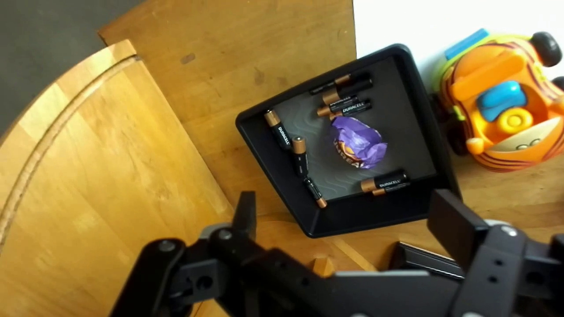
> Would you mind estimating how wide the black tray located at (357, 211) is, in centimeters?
roughly 17.0 cm
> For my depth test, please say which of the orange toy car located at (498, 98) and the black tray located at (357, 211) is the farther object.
My answer is the black tray.
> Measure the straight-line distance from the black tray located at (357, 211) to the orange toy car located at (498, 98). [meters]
About 0.181 m.
